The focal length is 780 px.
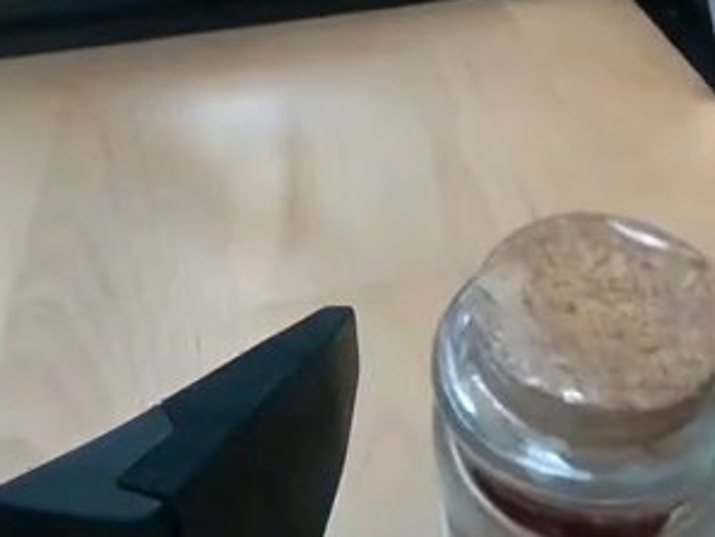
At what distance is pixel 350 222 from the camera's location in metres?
0.188

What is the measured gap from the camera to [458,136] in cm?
20.8

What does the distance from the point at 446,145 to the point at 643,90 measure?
0.063 meters

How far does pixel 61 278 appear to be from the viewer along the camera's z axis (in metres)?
0.188

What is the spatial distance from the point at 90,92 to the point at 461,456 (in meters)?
0.193

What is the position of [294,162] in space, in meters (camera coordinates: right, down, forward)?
(-0.016, -0.028, 0.208)

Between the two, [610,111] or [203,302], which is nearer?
[203,302]

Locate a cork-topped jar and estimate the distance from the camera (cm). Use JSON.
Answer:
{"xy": [595, 408], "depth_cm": 7.7}

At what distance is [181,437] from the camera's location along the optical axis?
72mm

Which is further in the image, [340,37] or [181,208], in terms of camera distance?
[340,37]

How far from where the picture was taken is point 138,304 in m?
0.178

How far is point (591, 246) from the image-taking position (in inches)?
3.59

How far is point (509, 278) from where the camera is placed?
0.301 feet

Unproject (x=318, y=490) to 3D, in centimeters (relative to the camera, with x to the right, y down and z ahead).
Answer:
(-0.4, 2.6, 9.4)

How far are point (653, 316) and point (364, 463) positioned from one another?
73 millimetres

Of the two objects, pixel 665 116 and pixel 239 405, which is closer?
pixel 239 405

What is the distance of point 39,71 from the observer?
257 millimetres

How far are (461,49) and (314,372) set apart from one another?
17.5cm
